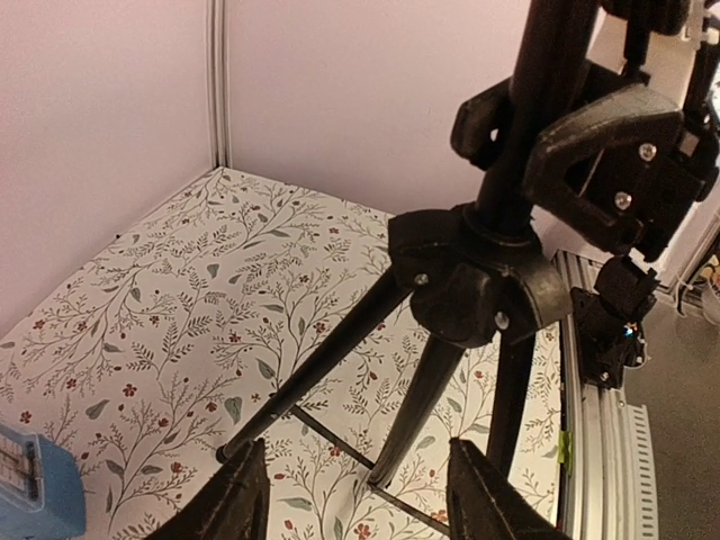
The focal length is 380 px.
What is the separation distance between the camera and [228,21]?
0.62 metres

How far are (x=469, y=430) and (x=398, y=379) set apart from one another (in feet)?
0.33

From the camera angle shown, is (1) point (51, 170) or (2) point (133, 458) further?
(1) point (51, 170)

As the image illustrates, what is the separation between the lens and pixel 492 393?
423 mm

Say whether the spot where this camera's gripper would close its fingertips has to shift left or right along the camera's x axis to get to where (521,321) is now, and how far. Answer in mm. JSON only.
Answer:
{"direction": "right", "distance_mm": 52}

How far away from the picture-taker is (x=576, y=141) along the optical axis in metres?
0.09

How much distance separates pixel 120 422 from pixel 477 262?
0.40 metres

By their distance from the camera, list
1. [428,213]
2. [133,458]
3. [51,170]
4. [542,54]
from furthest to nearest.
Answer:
[51,170]
[133,458]
[428,213]
[542,54]

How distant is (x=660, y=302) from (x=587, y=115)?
0.74m

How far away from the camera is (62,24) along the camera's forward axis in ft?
1.08

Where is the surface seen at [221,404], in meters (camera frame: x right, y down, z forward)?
(-0.144, 0.149, 0.373)

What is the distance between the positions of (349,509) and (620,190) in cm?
33.3

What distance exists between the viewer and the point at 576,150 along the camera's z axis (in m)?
0.09

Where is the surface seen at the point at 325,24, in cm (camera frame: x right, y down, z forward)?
(-5.3, -41.5, 57.3)

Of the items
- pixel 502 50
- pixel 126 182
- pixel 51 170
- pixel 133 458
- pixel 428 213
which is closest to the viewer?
pixel 428 213

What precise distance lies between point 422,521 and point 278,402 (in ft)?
0.71

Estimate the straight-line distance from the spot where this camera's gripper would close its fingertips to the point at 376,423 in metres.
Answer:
0.31

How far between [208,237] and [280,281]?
157 millimetres

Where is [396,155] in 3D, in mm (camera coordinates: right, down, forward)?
(73, -199, 682)

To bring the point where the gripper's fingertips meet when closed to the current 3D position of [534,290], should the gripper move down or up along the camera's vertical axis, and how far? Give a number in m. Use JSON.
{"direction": "up", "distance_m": 0.044}

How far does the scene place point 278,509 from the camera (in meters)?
0.30

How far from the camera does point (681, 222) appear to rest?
4.55 inches

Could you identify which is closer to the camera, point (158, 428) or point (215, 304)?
point (158, 428)

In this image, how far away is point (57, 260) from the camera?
18.12 inches

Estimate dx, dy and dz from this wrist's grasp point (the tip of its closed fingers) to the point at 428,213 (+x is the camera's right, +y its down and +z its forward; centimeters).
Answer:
(2.5, -7.0, 3.9)

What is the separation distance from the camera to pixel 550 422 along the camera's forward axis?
15.47 inches

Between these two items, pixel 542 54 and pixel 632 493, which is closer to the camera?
pixel 542 54
